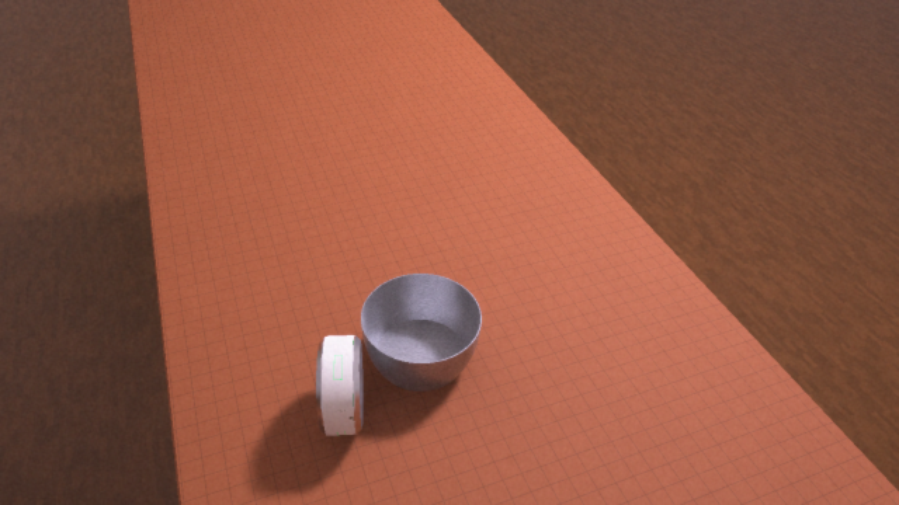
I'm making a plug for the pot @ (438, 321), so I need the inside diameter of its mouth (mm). approx. 111 mm
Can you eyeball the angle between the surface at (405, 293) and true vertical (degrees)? approx. 8°
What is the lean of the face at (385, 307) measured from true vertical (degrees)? approx. 12°
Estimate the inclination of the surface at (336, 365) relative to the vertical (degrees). approx. 76°
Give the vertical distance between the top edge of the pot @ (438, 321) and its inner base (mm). approx. 55 mm
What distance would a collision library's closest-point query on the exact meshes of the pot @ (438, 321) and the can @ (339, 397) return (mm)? approx. 5 mm
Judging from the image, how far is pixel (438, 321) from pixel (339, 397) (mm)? approx. 176 mm
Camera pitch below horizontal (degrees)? approx. 42°
